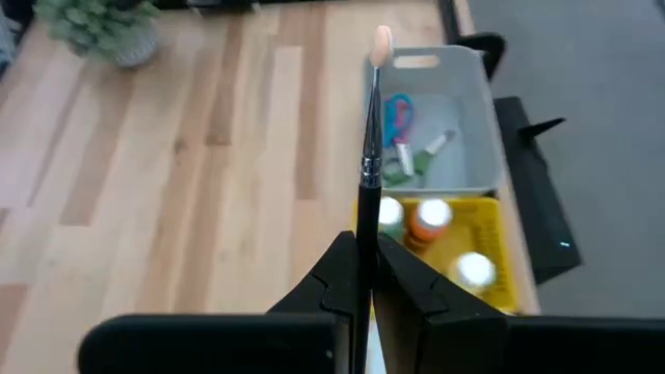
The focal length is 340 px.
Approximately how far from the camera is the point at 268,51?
54.6 centimetres

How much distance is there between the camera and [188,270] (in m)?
0.402

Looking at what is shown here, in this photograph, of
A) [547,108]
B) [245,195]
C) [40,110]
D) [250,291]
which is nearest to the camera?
[250,291]

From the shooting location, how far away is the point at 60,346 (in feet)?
1.226

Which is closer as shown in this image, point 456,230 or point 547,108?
point 456,230

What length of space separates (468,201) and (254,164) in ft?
0.898

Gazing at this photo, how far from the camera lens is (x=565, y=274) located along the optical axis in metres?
1.173

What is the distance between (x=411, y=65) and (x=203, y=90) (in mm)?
314

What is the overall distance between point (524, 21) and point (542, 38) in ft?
0.459

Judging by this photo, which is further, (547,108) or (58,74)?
(547,108)

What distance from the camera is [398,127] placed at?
44.3cm

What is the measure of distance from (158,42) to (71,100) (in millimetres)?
164

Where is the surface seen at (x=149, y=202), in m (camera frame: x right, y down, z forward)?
(-0.243, 0.018, 0.444)

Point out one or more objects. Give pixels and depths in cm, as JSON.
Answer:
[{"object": "thin paintbrush", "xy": [371, 136], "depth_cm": 9.3}]

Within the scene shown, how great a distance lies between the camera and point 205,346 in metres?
0.036

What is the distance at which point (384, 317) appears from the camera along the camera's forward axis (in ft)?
0.275

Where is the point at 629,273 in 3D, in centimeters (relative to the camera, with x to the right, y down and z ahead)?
(103.1, 29.8, 116.1)

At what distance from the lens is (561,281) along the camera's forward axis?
45.75 inches
